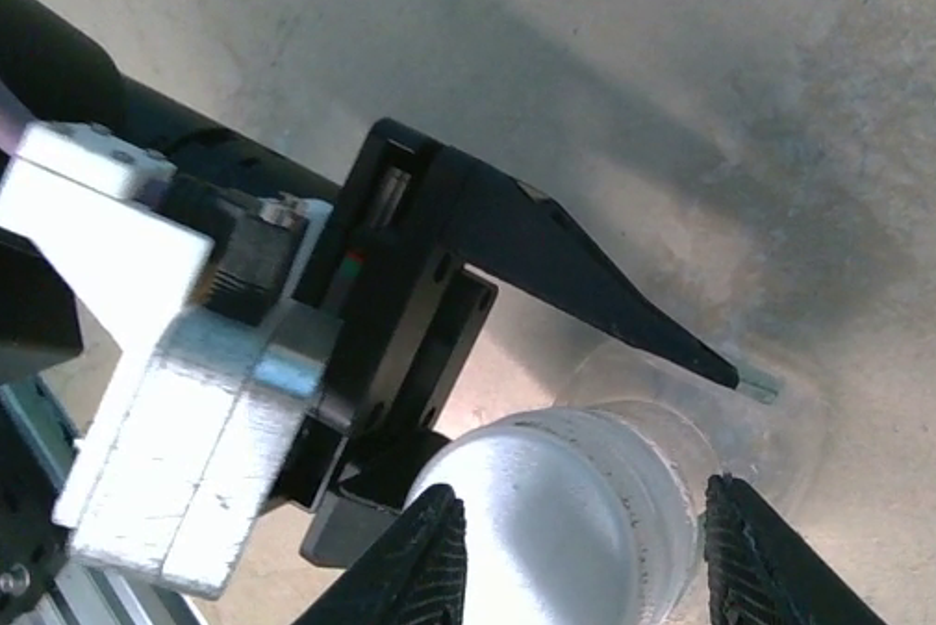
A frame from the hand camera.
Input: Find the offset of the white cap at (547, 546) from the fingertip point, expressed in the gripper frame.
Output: It needs 5mm left, 6mm down and 1mm forward.
